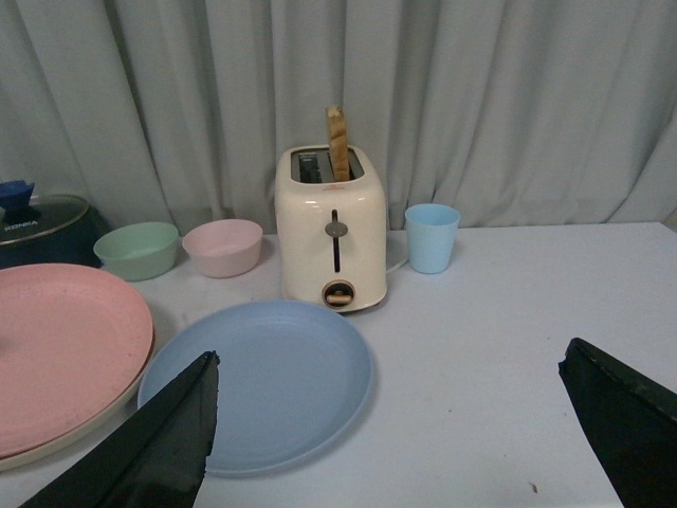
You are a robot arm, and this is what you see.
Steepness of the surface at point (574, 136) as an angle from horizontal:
88°
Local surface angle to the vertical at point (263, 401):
90°
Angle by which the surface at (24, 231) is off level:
7°
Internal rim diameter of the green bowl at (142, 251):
10.5 centimeters
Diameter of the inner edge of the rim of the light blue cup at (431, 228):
7.7 centimeters
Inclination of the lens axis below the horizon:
30°
